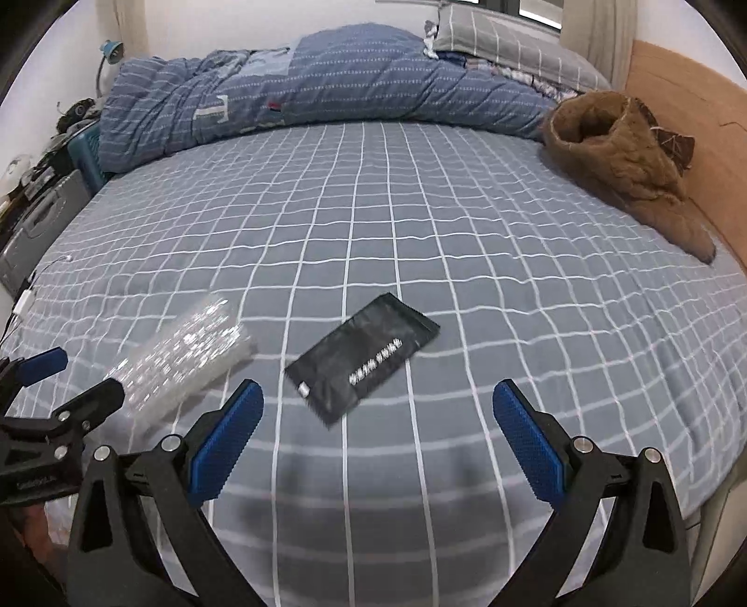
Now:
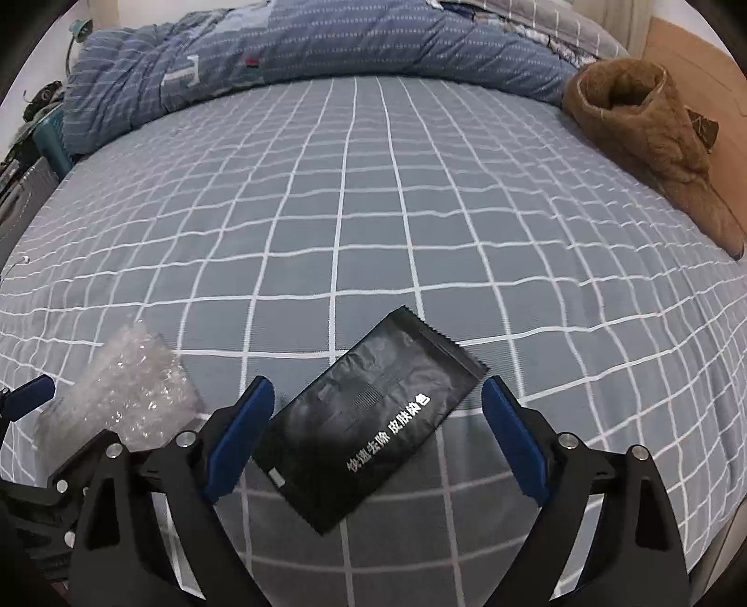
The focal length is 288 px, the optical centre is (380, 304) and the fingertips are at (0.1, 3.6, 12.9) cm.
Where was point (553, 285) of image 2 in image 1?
[495, 281]
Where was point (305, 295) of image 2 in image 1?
[326, 286]
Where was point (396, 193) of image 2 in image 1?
[390, 223]
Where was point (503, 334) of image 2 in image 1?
[453, 310]
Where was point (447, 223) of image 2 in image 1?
[423, 243]
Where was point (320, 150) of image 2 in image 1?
[336, 190]
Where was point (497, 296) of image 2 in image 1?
[451, 288]
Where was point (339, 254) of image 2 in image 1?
[349, 263]
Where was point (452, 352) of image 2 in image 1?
[418, 318]
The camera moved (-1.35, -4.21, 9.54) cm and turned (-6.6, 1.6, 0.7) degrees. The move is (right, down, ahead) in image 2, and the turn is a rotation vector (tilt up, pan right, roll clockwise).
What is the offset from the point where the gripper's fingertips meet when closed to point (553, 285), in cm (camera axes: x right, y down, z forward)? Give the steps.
Match in image 1: (495, 281)
Lens distortion: too large to triangulate
Depth by eye: about 17.6 cm
Right of the camera: about 12.1 cm
Down from the camera: about -1.3 cm
Offset = (right, down, depth) - fingertips = (12.1, -1.3, 17.6) - (0.1, 3.6, 12.9) = (12.0, -4.9, 4.7) cm
If I closed now, would that point be between the fingertips? no
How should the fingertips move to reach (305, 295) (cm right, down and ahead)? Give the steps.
Match in image 1: (326, 286)
Lens distortion: small
With the camera's turn undone = (326, 286) rotated by (6.6, -1.6, -0.7) degrees = (316, 253)
Parallax in y = 253 - 295 = -42 px
Pixels from centre = 253 - 304 = -51 px
Depth = (focal length * move down - pixels from centre * move ahead) / parallax = (288 * (-4.21) - (-51) * 9.54) / (-42) = (-1212.48 - (-486.54)) / (-42) = -725.94 / (-42) = 17.3 cm
Right of the camera = (x - centre x) * depth / focal length = (305 - 380) * 17.3 / 288 = -4.5 cm
Down from the camera = (y - centre y) * depth / focal length = (295 - 304) * 17.3 / 288 = -0.5 cm
Offset = (right, down, depth) - fingertips = (-4.5, -0.5, 17.3) - (0.1, 3.6, 12.9) = (-4.6, -4.1, 4.4) cm
If I closed now, would that point be between the fingertips? no
